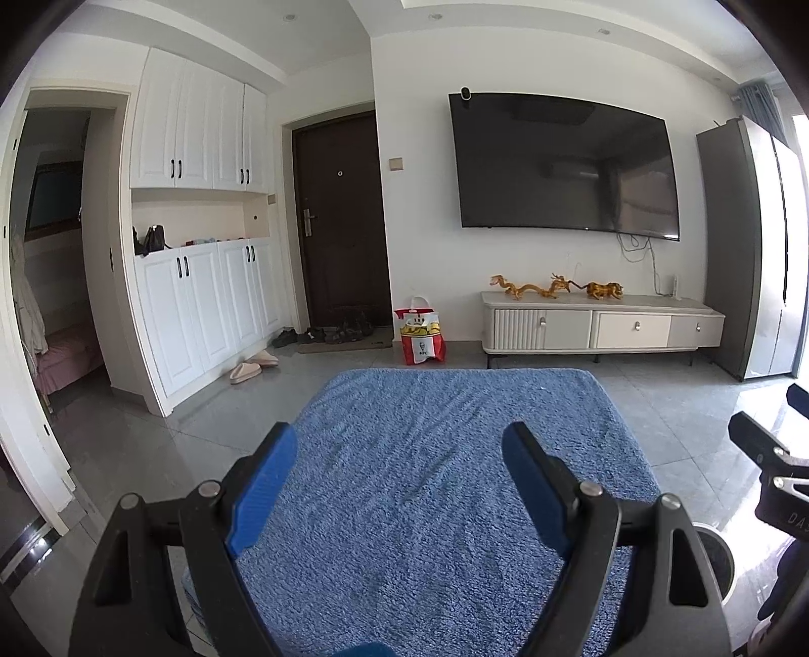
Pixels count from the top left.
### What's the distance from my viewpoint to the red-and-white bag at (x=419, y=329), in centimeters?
181.4 cm, roughly.

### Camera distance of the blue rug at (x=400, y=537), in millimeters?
Approximately 300 mm.

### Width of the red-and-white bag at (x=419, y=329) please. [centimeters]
Around 25.0 cm across.

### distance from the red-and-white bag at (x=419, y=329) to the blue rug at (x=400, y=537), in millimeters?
That's roughly 1546 mm.

